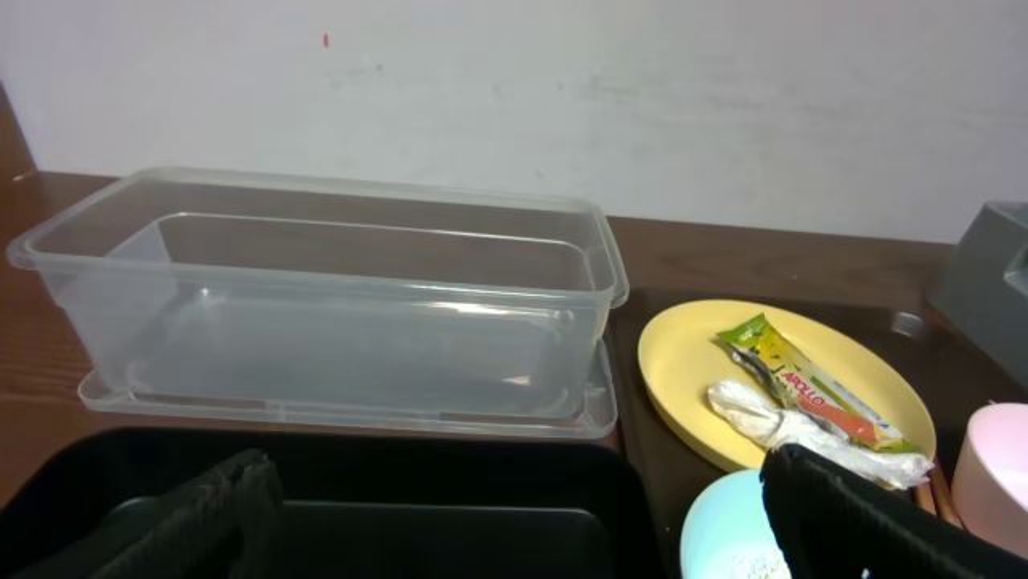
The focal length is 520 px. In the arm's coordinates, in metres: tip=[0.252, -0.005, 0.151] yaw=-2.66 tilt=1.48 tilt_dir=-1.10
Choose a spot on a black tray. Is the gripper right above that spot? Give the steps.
Black tray: at (450, 497)
Spot straight below the gripper: below the picture
Error right in the picture ~ -0.018 m
Error up in the picture ~ 0.110 m
Picture right, in the arm's axes = (cos(yaw), sin(yaw)) = (cos(-2.66), sin(-2.66)) = (-0.886, -0.463)
Picture up, in the arm's axes = (-sin(yaw), cos(yaw)) = (0.463, -0.886)
Move = error right * picture right + error up * picture up = -0.018 * (-0.886, -0.463) + 0.110 * (0.463, -0.886) = (0.067, -0.089) m
Goal = tip + move = (0.252, -0.005) + (0.067, -0.089) = (0.319, -0.094) m
Length of the move = sqrt(0.067**2 + (-0.089)**2) = 0.111 m
Lined up (within 0.02 m)? 0.111 >= 0.02, so no
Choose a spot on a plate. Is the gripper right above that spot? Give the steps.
Plate: at (683, 378)
Spot straight below the gripper: below the picture
Error right in the picture ~ 0.132 m
Error up in the picture ~ 0.215 m
Picture right, in the arm's axes = (cos(yaw), sin(yaw)) = (cos(-2.66), sin(-2.66)) = (-0.886, -0.463)
Picture up, in the arm's axes = (-sin(yaw), cos(yaw)) = (0.463, -0.886)
Move = error right * picture right + error up * picture up = 0.132 * (-0.886, -0.463) + 0.215 * (0.463, -0.886) = (-0.017, -0.252) m
Goal = tip + move = (0.252, -0.005) + (-0.017, -0.252) = (0.235, -0.257) m
Length of the move = sqrt((-0.017)**2 + (-0.252)**2) = 0.253 m
Lined up (within 0.02 m)? 0.253 >= 0.02, so no
